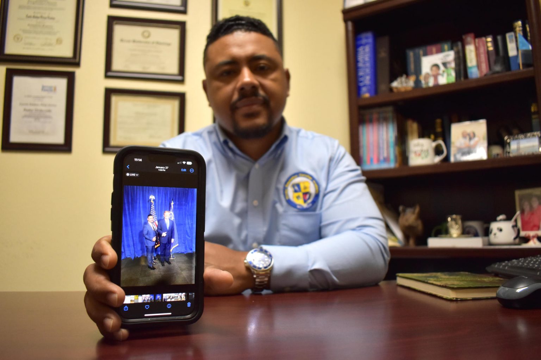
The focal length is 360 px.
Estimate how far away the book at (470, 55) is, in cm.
142.7
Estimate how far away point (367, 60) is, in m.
1.572
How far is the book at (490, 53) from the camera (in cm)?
139.6
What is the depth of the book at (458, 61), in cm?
145.3
